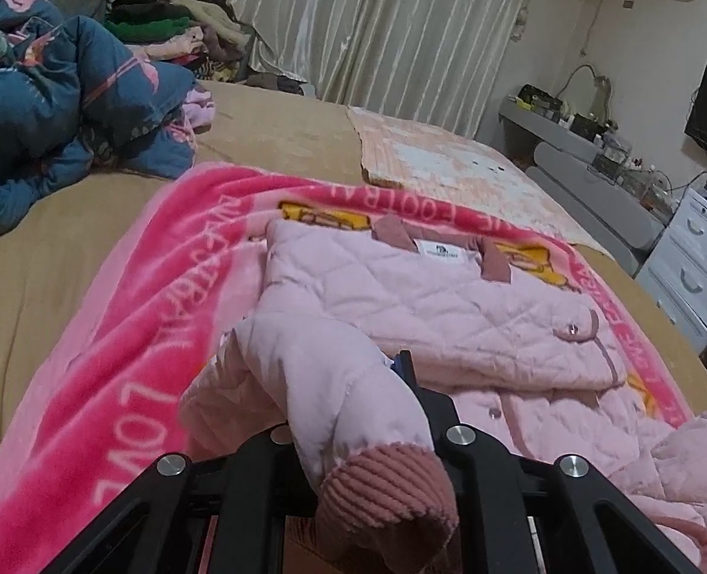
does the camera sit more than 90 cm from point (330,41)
Yep
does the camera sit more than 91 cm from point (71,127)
Nope
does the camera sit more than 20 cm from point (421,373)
Yep
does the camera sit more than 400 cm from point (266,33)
Nope
